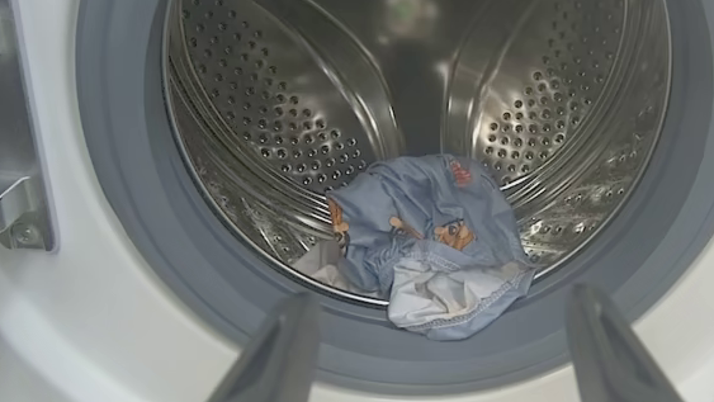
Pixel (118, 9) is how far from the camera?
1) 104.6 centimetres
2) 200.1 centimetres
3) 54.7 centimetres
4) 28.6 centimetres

4)

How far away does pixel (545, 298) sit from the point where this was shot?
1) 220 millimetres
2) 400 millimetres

2)

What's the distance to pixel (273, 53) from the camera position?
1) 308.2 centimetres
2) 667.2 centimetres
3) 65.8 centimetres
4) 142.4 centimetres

3)

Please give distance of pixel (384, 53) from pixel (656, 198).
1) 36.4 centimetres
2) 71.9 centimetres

1)

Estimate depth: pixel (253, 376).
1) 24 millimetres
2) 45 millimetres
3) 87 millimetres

3)

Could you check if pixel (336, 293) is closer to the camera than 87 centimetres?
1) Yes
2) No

1)

